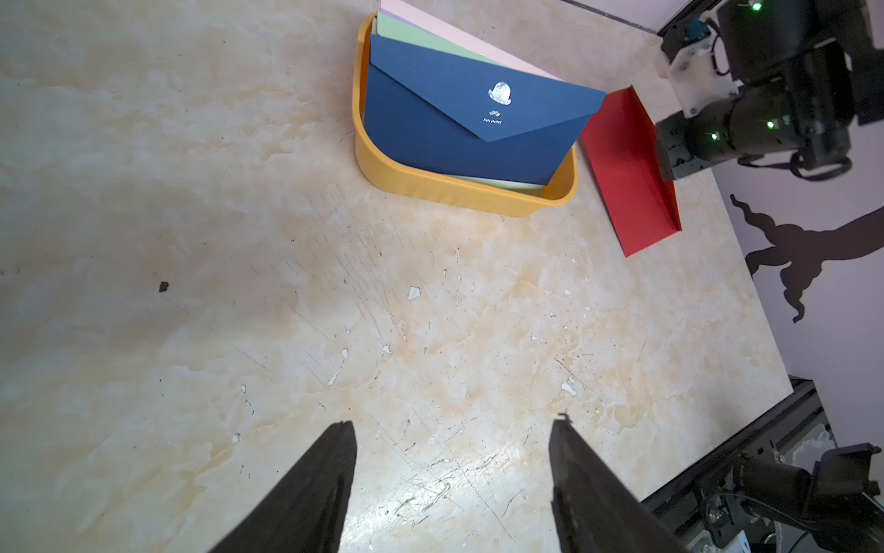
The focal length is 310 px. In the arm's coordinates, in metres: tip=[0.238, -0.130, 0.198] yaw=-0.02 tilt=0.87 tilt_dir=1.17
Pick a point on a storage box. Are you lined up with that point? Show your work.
Storage box: at (454, 192)
Spot straight below the gripper: (356, 398)
Gap right in the picture: about 0.072 m
Gap up in the picture: about 0.173 m
Picture right, in the arm's axes = (cos(yaw), sin(yaw)) = (cos(-0.02), sin(-0.02)) = (1.000, -0.020)
Picture up, in the arm's axes = (-sin(yaw), cos(yaw)) = (0.020, 1.000)
Move = gap right * picture right + gap up * picture up = 0.072 * (1.000, -0.020) + 0.173 * (0.020, 1.000) = (0.075, 0.172) m
Target = tip + move = (0.238, -0.130) + (0.075, 0.172) = (0.313, 0.042) m
Distance to move = sqrt(0.075^2 + 0.172^2) = 0.188 m
Lined up (within 0.02 m)? 0.188 >= 0.02, so no
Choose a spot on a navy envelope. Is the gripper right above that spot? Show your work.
Navy envelope: at (459, 130)
Spot straight below the gripper: (356, 398)
Gap right in the picture: about 0.062 m
Gap up in the picture: about 0.214 m
Picture right, in the arm's axes = (cos(yaw), sin(yaw)) = (cos(-0.02), sin(-0.02)) = (1.000, -0.020)
Picture up, in the arm's axes = (-sin(yaw), cos(yaw)) = (0.020, 1.000)
Move = gap right * picture right + gap up * picture up = 0.062 * (1.000, -0.020) + 0.214 * (0.020, 1.000) = (0.066, 0.213) m
Target = tip + move = (0.238, -0.130) + (0.066, 0.213) = (0.304, 0.083) m
Distance to move = sqrt(0.066^2 + 0.213^2) = 0.223 m
Lined up (within 0.02 m)? 0.223 >= 0.02, so no
